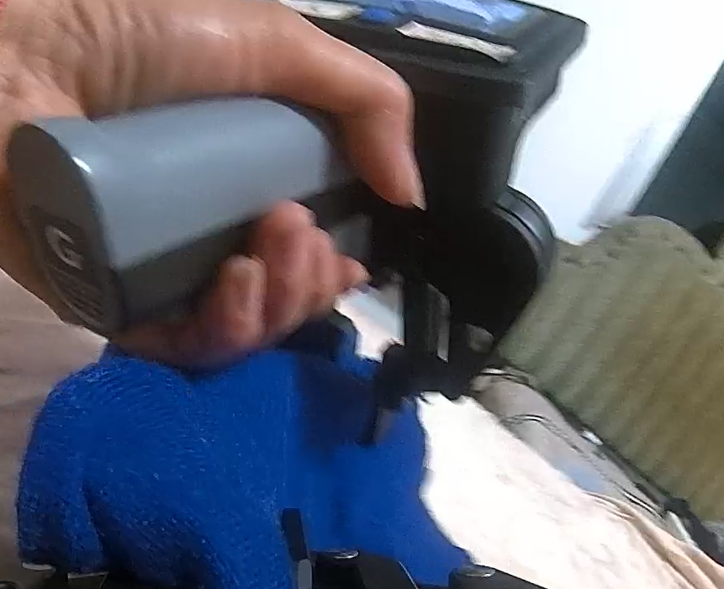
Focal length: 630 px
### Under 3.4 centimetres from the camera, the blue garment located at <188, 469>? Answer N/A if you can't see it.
no

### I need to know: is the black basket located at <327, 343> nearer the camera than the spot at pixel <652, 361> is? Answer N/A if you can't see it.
N/A

